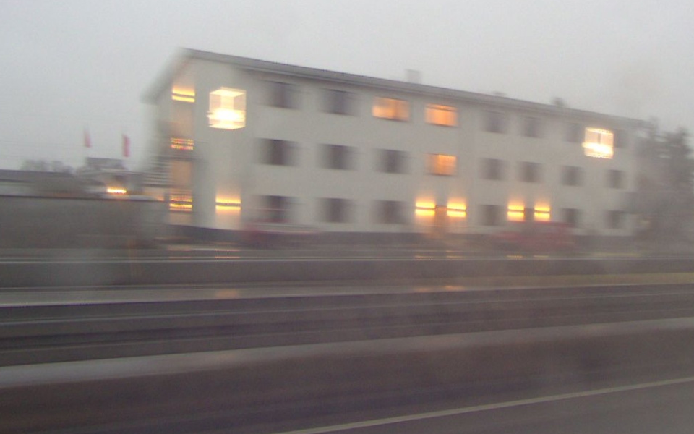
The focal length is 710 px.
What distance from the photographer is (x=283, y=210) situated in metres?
32.5

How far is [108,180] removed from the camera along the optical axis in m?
29.3

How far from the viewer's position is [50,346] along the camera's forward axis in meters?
5.37

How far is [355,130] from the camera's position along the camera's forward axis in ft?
133

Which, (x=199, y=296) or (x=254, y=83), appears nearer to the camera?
(x=199, y=296)

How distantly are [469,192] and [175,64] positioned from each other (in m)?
20.0

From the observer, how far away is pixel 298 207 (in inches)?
1524

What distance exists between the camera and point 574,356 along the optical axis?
7676 mm

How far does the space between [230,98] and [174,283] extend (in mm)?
31848

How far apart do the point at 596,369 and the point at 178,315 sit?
445 cm

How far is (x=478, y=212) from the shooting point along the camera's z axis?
149ft

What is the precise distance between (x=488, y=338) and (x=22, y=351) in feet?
17.2

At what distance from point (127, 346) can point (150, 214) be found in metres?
26.3

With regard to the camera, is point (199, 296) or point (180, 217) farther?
point (180, 217)

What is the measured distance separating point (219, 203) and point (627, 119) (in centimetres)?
3204

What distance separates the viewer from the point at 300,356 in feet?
24.1

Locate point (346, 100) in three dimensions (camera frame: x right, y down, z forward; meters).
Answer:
(0.02, -6.28, 39.99)

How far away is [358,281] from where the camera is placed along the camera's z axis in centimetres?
725

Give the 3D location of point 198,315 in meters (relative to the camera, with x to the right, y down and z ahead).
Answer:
(-1.24, 0.79, 5.97)

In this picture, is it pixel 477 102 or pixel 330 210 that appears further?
pixel 477 102

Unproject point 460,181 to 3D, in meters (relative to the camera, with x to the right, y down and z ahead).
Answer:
(7.16, -2.17, 44.62)

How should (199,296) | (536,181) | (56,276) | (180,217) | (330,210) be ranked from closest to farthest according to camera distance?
(56,276), (199,296), (330,210), (180,217), (536,181)

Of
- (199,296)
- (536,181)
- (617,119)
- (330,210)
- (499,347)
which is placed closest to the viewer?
(199,296)
